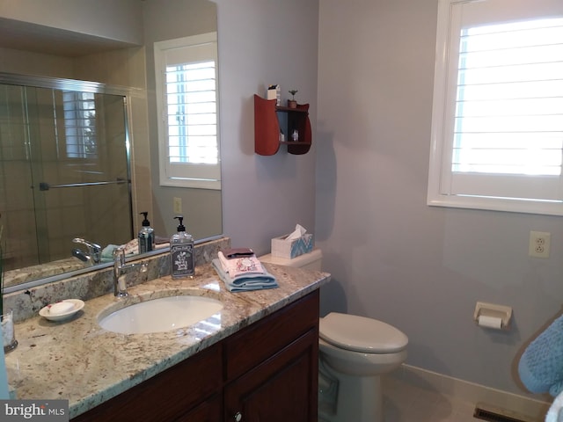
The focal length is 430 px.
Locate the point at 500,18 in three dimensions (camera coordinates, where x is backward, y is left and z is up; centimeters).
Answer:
(-206, -106, 93)

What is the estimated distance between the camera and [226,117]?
6.46 ft

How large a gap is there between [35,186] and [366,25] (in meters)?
1.92

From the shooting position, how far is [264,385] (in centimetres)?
144

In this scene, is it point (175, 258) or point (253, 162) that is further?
point (253, 162)

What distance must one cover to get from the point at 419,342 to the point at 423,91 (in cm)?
143

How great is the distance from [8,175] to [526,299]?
231 cm

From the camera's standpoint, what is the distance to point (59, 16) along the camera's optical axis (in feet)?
4.34

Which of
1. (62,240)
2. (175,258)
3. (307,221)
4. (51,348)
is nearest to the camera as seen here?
(51,348)

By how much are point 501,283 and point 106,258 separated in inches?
75.5

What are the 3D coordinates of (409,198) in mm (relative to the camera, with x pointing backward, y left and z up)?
(-2402, -721, 72)

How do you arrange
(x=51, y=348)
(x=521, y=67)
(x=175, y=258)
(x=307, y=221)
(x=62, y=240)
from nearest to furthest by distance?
(x=51, y=348)
(x=62, y=240)
(x=175, y=258)
(x=521, y=67)
(x=307, y=221)

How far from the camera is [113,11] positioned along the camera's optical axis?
148 cm

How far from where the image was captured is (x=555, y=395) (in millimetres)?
905

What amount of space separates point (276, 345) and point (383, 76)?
1640mm

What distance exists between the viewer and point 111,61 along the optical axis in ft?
4.85

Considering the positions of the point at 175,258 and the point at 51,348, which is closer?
the point at 51,348

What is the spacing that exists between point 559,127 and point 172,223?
71.8 inches

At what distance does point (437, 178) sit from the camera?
2318mm

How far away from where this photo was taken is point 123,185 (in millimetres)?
1575

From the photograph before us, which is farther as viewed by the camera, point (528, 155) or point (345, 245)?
point (345, 245)

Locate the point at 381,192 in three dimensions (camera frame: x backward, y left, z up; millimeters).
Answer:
(-2490, -583, 105)

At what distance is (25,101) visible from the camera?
1273 millimetres
